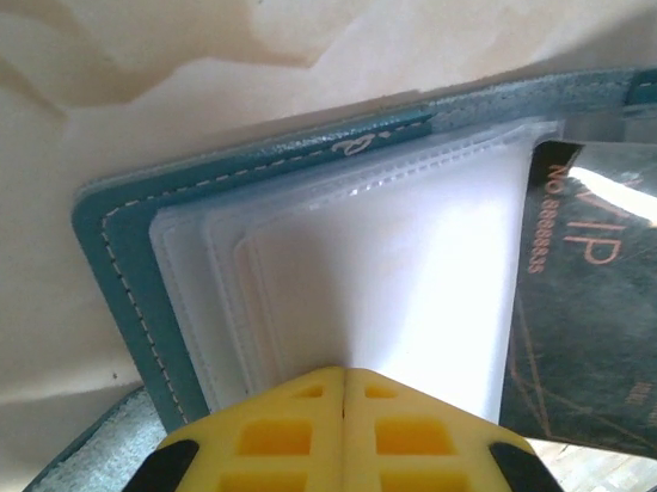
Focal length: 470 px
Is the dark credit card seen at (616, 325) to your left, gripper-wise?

No

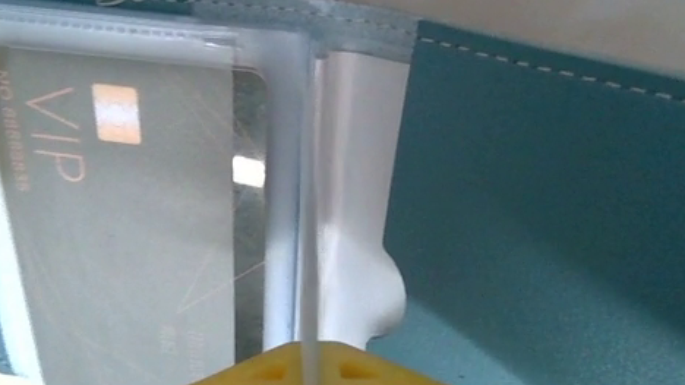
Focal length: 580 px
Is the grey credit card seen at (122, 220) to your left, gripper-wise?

Yes

